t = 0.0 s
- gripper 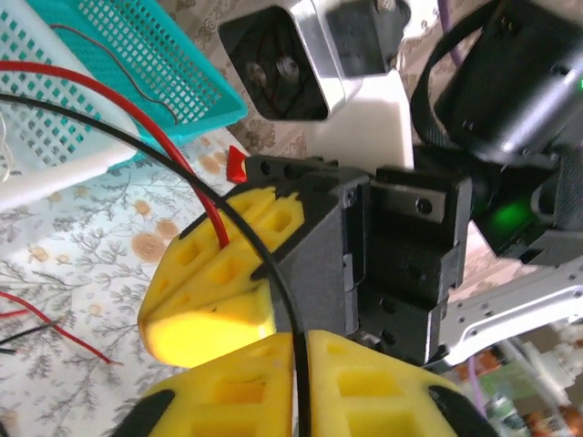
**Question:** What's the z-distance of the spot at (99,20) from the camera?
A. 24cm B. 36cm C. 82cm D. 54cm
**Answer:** D. 54cm

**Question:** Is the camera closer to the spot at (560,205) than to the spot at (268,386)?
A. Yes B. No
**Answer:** B. No

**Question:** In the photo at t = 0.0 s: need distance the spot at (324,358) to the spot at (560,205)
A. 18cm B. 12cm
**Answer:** A. 18cm

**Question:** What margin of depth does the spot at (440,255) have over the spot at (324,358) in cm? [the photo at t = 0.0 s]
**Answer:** 4cm.

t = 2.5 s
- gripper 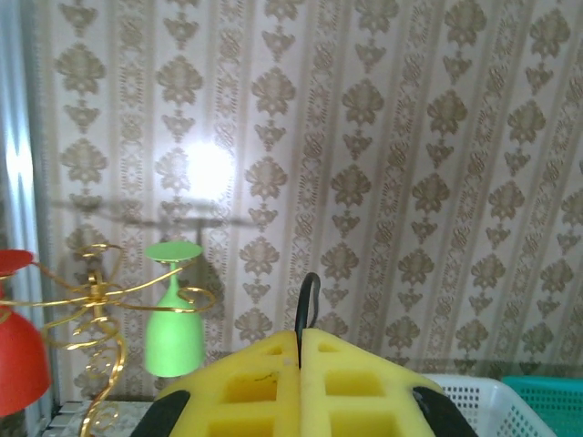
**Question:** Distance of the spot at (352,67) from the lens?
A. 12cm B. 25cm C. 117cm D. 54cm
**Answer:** D. 54cm

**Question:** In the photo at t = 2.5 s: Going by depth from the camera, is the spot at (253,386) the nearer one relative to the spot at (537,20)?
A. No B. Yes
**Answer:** B. Yes

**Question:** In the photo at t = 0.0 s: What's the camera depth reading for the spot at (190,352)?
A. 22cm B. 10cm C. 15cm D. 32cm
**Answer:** B. 10cm

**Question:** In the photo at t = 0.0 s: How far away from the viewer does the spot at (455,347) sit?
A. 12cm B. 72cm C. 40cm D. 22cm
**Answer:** C. 40cm

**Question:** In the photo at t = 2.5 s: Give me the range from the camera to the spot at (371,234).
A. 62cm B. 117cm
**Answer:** A. 62cm

